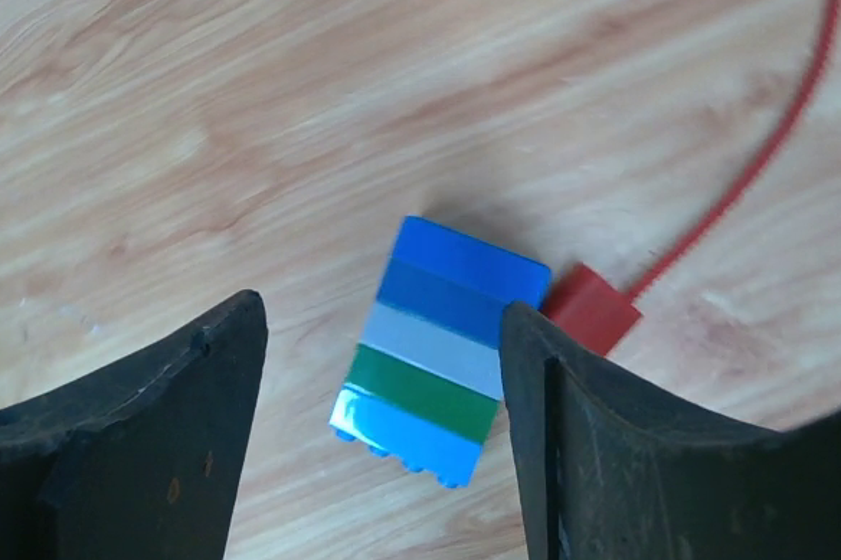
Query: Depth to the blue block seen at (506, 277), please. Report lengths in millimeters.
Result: ~250 millimeters.
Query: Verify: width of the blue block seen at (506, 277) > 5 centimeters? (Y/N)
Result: N.
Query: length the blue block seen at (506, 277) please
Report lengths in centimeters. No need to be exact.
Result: ~6 centimeters.
